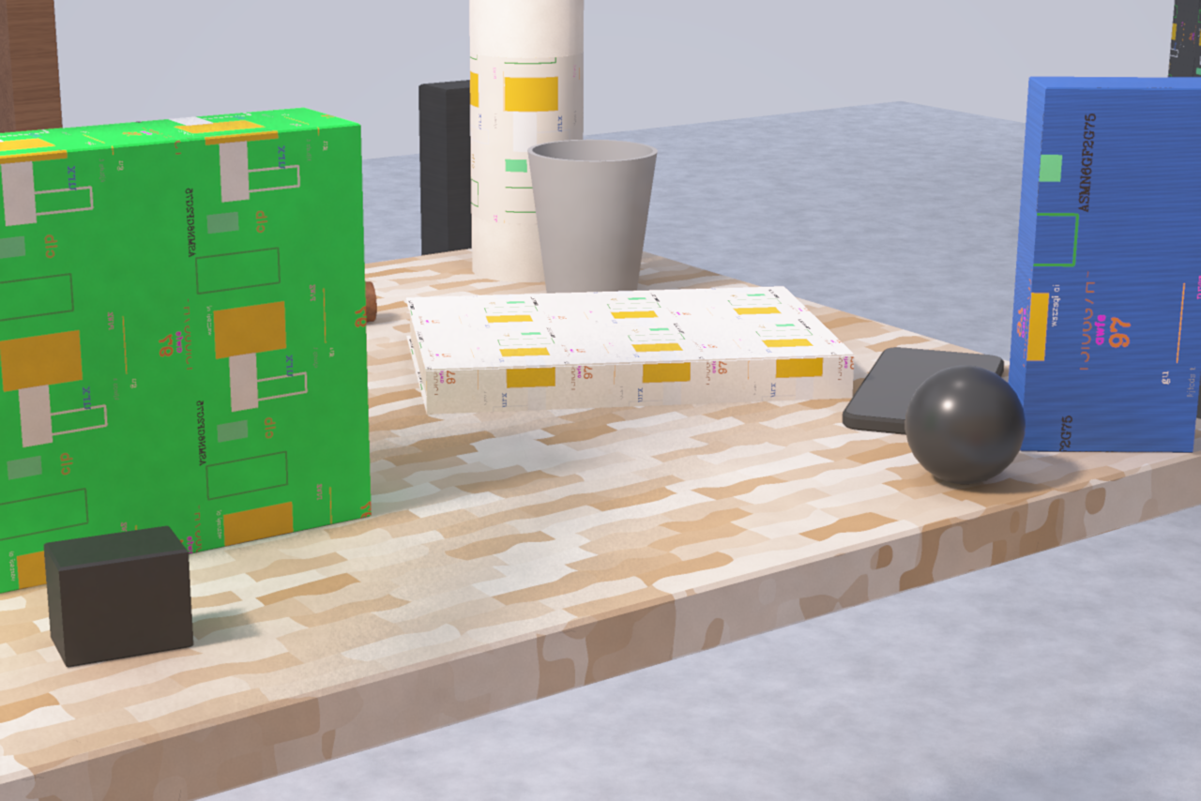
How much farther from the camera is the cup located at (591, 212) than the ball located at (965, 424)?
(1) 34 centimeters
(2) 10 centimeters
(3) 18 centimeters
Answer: (1)
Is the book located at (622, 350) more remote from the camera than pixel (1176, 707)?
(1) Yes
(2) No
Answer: (2)
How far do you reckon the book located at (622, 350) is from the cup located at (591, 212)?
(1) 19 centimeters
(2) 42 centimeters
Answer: (1)
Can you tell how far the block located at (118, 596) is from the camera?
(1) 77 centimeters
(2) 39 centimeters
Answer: (1)
